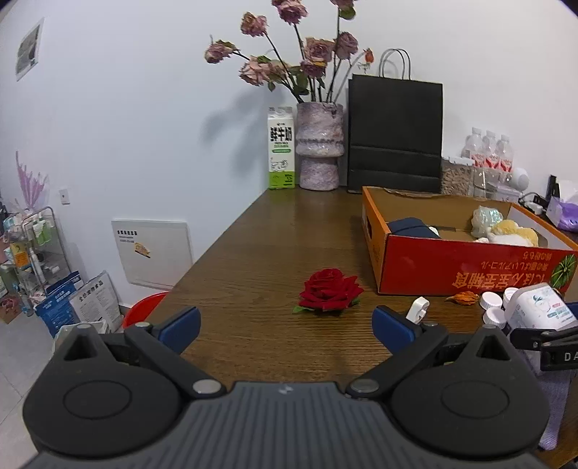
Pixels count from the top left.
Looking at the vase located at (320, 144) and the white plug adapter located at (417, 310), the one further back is the vase.
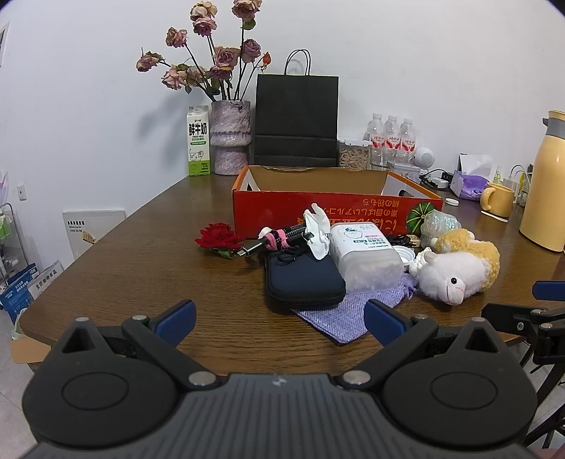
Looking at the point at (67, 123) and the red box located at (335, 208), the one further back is the point at (67, 123).
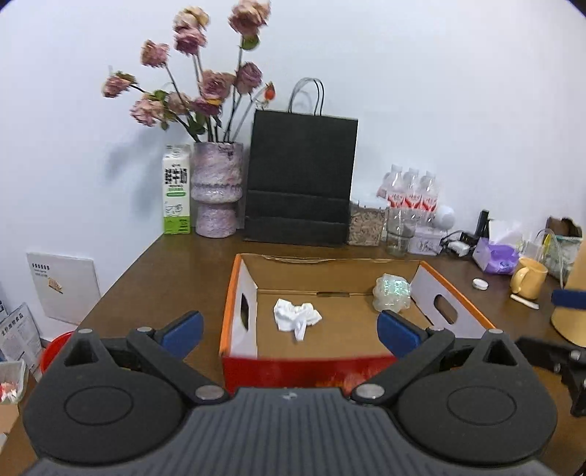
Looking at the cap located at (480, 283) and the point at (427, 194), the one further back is the point at (427, 194).
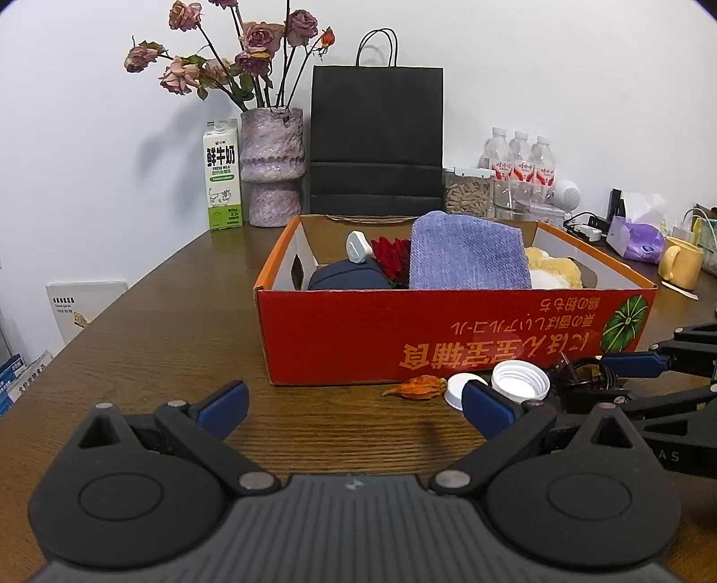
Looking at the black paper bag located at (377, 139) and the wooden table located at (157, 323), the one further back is the black paper bag.
